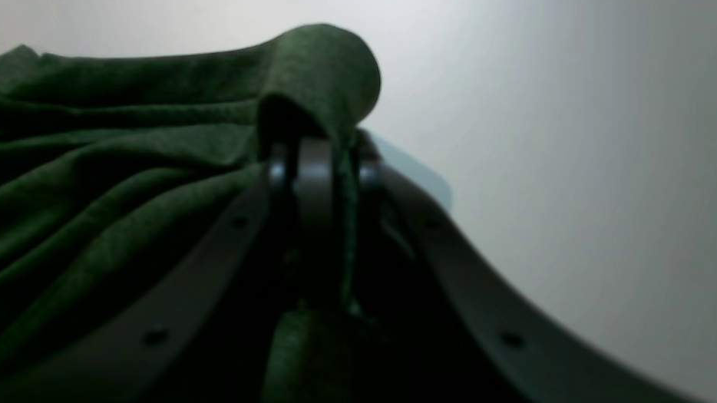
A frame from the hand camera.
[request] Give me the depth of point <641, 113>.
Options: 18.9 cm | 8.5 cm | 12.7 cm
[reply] 12.7 cm
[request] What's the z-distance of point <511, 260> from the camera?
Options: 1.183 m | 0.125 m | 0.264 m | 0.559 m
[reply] 0.125 m
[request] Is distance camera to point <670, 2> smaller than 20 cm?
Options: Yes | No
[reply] Yes
